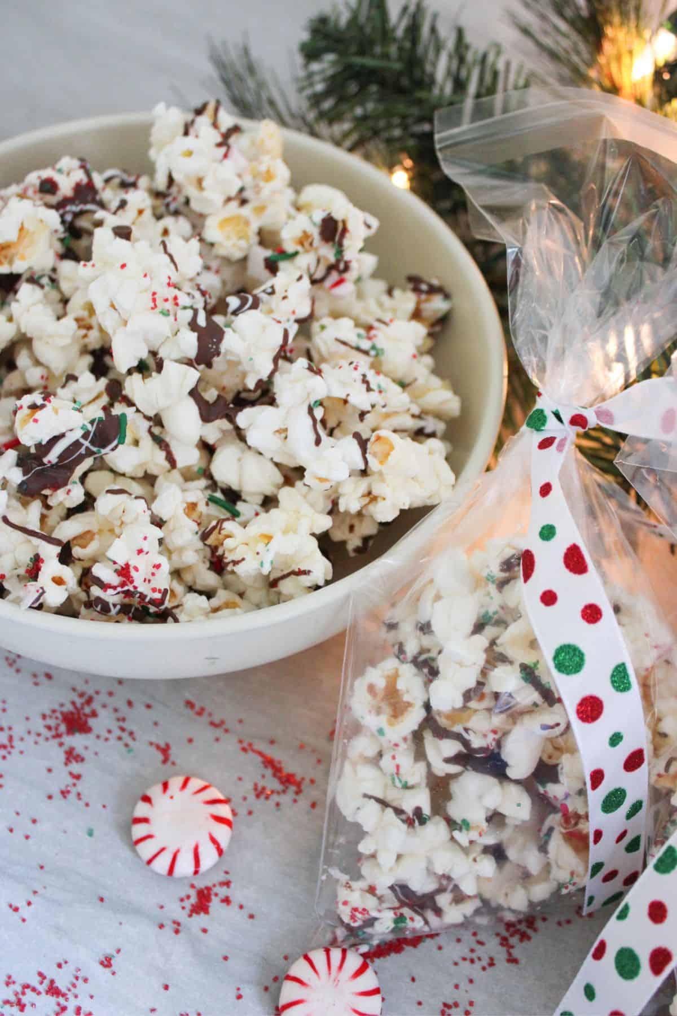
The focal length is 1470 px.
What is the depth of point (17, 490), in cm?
34.6
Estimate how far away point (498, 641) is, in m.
0.34
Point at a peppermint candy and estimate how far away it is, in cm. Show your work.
Position in the image: (181, 826)
Endpoints: (144, 862), (219, 791)
Span in the image = √((219 − 144)² + (862 − 791)²) = 103 px
Actual span ≈ 2.5 cm
Depth = focal length × actual span / span in the image = 1470 × 2.5 / 103 = 35.7 cm
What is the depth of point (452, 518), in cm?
35.5
